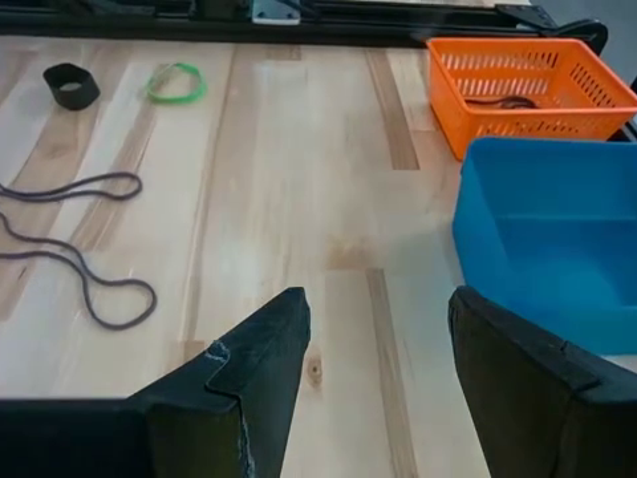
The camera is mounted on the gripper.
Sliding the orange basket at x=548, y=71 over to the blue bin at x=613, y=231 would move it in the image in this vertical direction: down.
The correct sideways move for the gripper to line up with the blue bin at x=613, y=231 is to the right.
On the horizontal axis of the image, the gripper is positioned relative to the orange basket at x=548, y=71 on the left.
